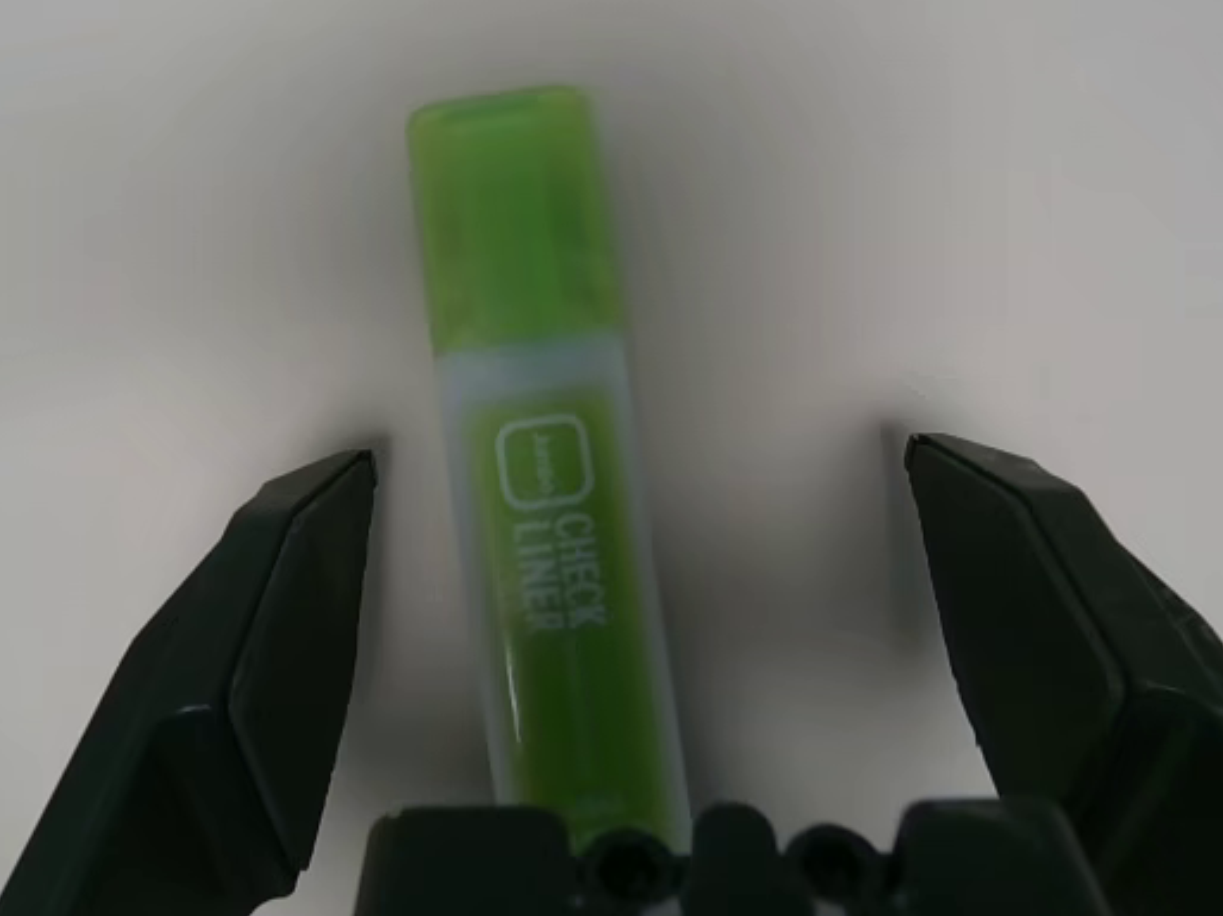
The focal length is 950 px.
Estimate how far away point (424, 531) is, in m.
0.124
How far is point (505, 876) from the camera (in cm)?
6.1
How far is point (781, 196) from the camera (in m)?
0.124
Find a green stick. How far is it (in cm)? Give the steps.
Position in the image: (536, 512)
Opposite edges: (452, 488), (636, 464)
Apparent size = √((636 - 452)² + (488 - 464)²) = 186 px
Physical size ≈ 2.3 cm
Depth = focal length × physical size / apparent size = 950 × 2.3 / 186 = 11.7 cm
